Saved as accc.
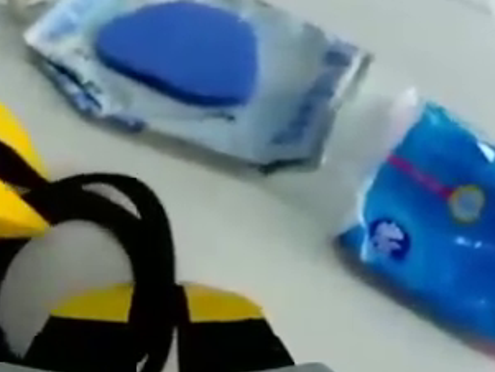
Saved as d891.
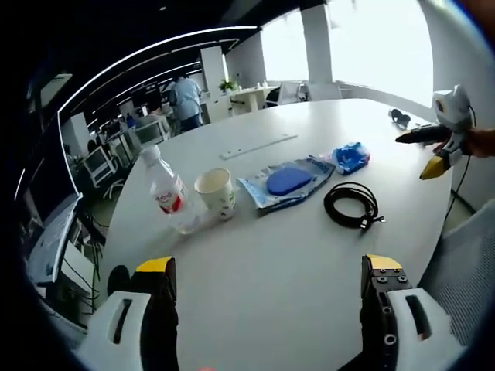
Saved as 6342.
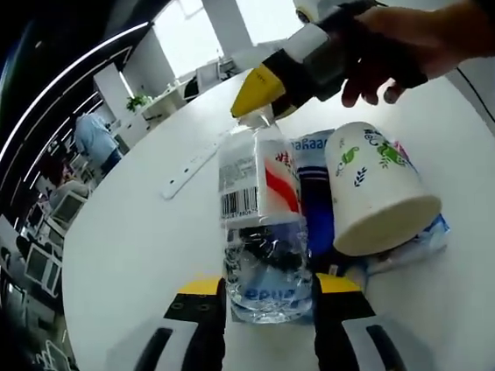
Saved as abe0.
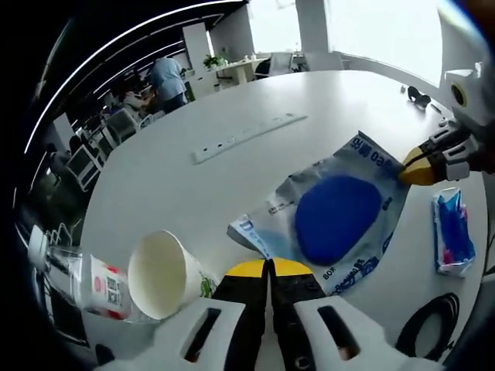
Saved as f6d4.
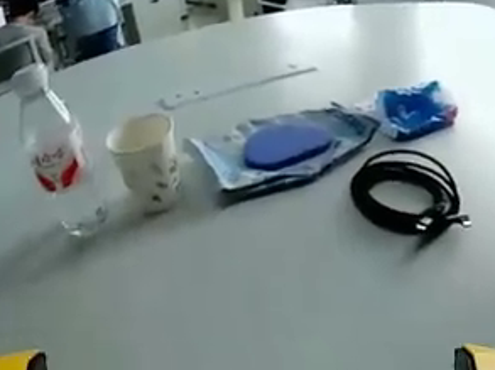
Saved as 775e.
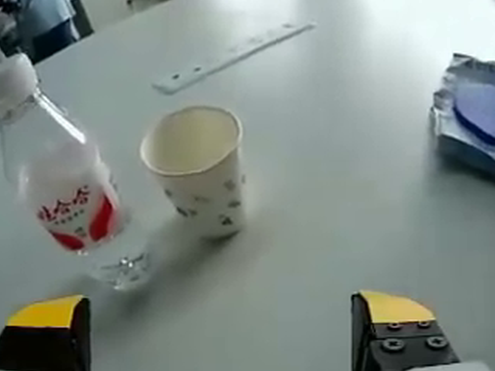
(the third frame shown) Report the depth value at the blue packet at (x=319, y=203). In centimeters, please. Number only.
16.2

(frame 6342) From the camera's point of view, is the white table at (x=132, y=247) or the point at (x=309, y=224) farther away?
white table at (x=132, y=247)

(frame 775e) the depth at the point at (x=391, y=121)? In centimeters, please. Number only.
31.0

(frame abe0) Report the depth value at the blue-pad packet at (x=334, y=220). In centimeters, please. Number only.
15.2

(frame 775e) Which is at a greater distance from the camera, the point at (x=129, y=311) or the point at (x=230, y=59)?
point at (x=230, y=59)

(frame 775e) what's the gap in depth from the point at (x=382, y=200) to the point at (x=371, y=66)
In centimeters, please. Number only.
14.5

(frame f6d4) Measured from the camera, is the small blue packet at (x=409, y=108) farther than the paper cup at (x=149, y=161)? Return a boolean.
True

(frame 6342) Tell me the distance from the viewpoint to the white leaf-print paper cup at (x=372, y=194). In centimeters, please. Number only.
7.4

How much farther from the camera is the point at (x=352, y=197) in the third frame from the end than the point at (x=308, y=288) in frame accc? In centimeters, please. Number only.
2.3

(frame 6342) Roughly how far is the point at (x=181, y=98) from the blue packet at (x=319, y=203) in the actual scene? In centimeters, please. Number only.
333.5

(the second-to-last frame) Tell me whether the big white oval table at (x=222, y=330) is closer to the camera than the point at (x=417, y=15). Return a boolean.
True

